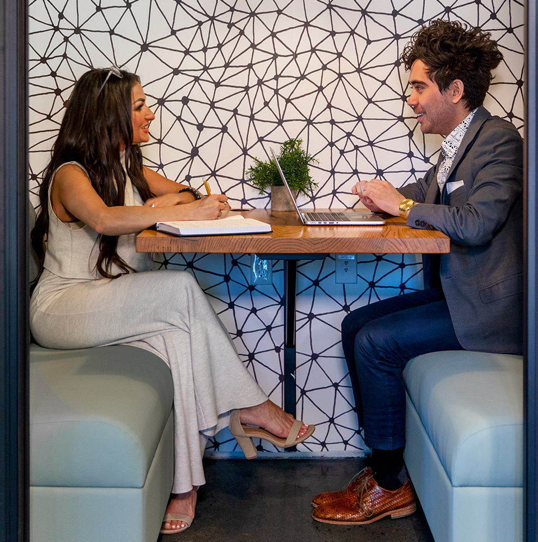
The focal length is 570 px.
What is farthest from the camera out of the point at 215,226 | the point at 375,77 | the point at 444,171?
the point at 375,77

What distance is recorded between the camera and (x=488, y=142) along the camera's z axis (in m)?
1.68

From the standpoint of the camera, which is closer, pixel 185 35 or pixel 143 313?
pixel 143 313

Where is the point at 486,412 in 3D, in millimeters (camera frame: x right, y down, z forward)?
(485, 315, 1282)

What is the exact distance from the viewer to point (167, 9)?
7.06 feet

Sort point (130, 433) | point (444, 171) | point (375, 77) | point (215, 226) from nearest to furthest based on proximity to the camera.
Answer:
1. point (130, 433)
2. point (215, 226)
3. point (444, 171)
4. point (375, 77)

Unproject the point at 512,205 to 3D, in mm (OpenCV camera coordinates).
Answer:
(700, -189, 1649)

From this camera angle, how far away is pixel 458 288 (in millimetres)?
1676

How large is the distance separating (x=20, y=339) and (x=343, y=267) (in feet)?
4.63

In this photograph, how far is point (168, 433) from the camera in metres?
1.61

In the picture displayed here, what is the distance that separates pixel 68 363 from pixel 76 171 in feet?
1.99

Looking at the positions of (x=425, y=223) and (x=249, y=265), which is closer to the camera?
(x=425, y=223)

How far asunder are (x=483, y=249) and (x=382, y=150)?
0.71 metres

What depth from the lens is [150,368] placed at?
1.56m

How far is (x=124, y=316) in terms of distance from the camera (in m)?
1.69

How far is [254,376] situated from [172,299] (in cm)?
74

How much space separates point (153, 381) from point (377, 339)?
68cm

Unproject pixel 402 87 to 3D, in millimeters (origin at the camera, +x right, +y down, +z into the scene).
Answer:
(505, -694, 2178)

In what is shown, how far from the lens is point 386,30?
2156mm

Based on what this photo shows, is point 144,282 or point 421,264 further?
point 421,264

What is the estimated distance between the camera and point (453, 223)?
1565 millimetres

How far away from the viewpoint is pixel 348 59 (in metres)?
2.17

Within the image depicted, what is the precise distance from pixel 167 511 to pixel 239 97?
147 cm
